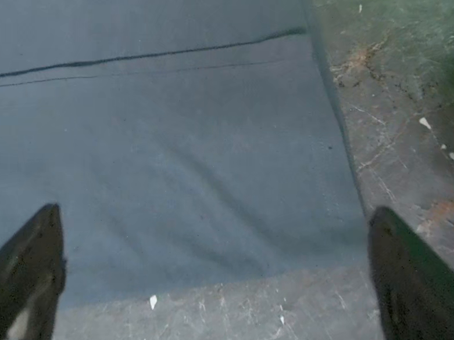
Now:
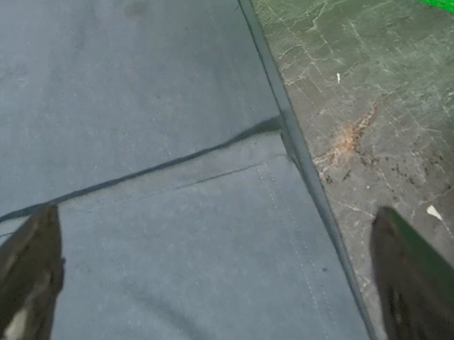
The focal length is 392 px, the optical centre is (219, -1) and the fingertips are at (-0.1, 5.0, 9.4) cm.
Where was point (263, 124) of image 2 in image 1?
[292, 30]
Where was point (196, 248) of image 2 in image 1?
[221, 116]
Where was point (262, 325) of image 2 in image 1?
[271, 182]
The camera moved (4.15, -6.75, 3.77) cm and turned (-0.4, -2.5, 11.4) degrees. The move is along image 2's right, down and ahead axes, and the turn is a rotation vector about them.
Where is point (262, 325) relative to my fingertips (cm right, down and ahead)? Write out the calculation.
Same point in image 1: (271, 182)
Lens distortion: small
With the camera's turn undone = (271, 182) rotated by (0.4, 2.5, -11.4) degrees = (323, 165)
Parallax in y = 165 - 325 = -160 px
Pixels from centre = 165 - (-1) = 166 px
Depth = (focal length * move down - pixels from centre * move ahead) / parallax = (392 * (-6.75) - 166 * 3.77) / (-160) = (-2646 - 625.82) / (-160) = -3271.82 / (-160) = 20.4 cm
Right of the camera ≈ 2.3 cm
Down from the camera ≈ 15.9 cm
Offset = (right, down, depth) - fingertips = (2.3, 15.9, 20.4) - (-0.1, 5.0, 9.4) = (2.4, 10.9, 11.0) cm
Between the fingers? no
